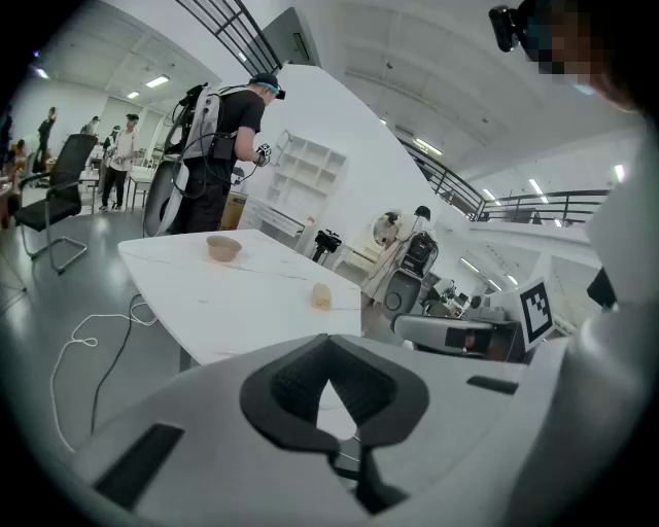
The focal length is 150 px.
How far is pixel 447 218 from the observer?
369.0 centimetres

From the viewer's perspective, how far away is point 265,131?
84.01 inches

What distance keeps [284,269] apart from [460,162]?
752.2cm

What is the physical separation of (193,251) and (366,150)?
2.616 m

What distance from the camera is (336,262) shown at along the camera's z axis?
2.209 metres

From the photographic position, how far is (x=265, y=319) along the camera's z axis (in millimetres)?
336

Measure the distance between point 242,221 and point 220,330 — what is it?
2.200 meters

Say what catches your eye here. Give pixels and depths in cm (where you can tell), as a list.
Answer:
- bowl (224, 247)
- sponge (320, 297): 47.4 cm

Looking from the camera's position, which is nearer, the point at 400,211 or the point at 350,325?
the point at 350,325

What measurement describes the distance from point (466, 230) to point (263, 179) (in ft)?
17.412

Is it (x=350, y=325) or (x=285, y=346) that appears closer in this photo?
(x=285, y=346)

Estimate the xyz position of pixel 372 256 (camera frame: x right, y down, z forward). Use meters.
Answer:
(0.643, -0.054, 2.228)

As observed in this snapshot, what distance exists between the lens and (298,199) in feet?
7.825

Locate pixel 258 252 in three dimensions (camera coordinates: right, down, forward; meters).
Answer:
(-0.294, -0.033, 0.626)

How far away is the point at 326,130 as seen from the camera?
2.049 m

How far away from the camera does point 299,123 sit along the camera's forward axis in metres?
2.050

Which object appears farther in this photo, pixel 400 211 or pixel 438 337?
pixel 400 211

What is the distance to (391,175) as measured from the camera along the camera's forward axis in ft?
7.201
